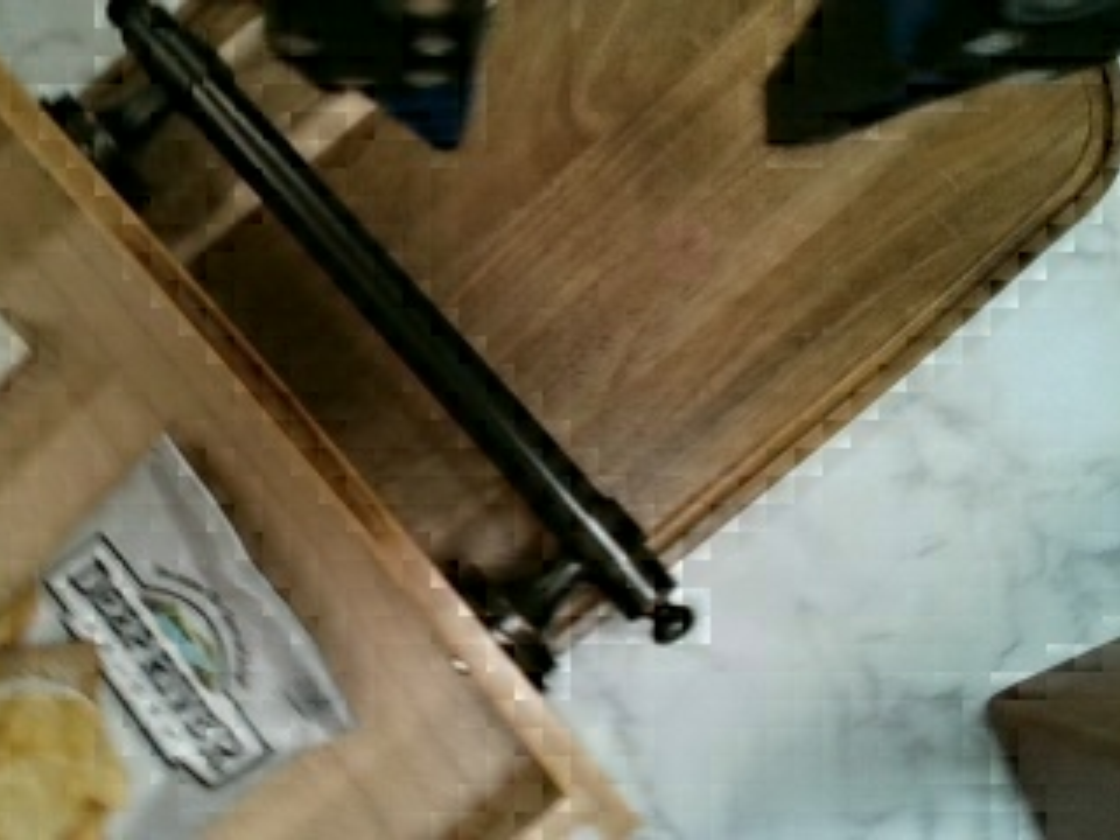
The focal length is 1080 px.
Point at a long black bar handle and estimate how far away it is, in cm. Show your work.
Position in the image: (596, 533)
Edges: (382, 331), (424, 294)
Span in pixels = sqrt((424 - 382)**2 + (331 - 294)**2) = 56 px
Physical span ~ 1.9 cm
Distance from the camera = focal length * physical span / span in pixels = 1080 * 1.9 / 56 = 36.6 cm
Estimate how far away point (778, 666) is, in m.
0.422
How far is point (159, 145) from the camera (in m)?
0.452
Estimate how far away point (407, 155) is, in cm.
45.0
